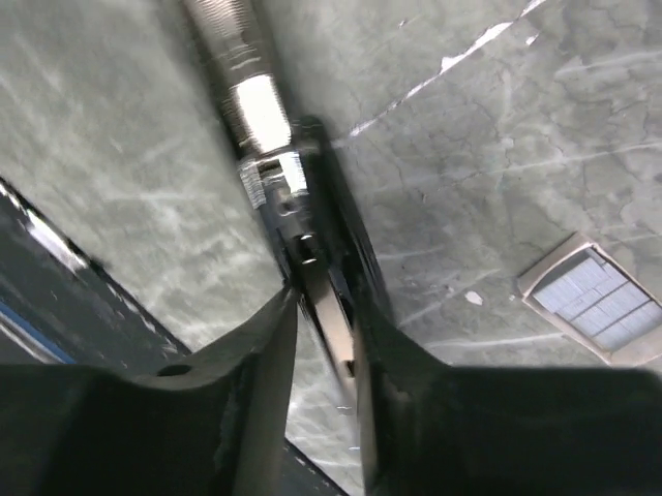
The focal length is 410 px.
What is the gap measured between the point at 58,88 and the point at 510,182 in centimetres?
16.9

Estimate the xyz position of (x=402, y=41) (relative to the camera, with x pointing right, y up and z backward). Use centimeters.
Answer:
(2.0, 6.4, -12.8)

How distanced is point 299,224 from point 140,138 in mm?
71

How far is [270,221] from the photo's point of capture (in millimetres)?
149

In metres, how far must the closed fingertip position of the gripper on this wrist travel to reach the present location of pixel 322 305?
0.014

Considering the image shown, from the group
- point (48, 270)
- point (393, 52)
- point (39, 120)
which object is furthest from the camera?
point (48, 270)

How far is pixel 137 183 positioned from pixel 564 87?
0.524 feet

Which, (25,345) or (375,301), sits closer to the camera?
(375,301)

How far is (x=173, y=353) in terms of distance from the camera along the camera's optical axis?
208 millimetres

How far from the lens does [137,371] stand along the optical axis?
21.8 centimetres

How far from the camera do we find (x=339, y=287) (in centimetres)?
15.9

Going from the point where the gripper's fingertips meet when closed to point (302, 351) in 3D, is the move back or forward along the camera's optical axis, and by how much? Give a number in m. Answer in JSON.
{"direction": "forward", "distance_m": 0.048}

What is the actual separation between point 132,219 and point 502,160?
15.0 centimetres

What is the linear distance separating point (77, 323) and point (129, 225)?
72 millimetres

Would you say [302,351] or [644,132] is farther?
[302,351]

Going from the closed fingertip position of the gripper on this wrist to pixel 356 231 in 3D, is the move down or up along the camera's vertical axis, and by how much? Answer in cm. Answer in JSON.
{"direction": "up", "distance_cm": 2.4}

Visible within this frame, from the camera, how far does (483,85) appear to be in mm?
131

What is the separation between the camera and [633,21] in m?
0.118

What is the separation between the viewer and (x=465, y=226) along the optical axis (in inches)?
6.12

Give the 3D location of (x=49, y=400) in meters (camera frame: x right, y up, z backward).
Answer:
(-0.023, -0.013, -0.033)

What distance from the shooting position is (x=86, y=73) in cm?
14.5

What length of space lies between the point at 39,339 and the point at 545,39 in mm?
263

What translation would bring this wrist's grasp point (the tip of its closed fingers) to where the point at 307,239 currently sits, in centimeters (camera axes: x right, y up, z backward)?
(-0.6, 2.1, -0.1)

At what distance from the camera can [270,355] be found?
0.085m

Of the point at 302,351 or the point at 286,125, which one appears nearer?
the point at 286,125

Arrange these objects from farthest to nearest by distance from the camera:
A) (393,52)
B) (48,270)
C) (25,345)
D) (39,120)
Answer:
(25,345), (48,270), (39,120), (393,52)

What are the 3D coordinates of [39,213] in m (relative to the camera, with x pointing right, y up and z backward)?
(-0.132, 0.014, -0.177)
